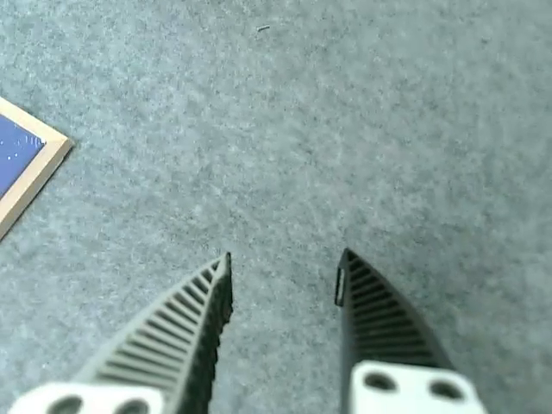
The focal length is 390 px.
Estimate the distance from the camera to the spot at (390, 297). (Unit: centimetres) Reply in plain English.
It's roughly 10.3 cm from the lens.
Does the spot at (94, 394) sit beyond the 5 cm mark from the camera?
Yes.
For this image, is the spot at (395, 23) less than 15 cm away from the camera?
No.
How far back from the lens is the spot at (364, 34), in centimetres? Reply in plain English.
Roughly 26.7 cm.
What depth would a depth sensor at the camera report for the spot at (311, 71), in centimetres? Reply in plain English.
Looks like 26.1 cm.
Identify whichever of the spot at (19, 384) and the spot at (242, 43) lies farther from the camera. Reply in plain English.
The spot at (242, 43).
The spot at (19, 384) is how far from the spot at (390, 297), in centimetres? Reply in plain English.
About 22.2 cm, straight-line.
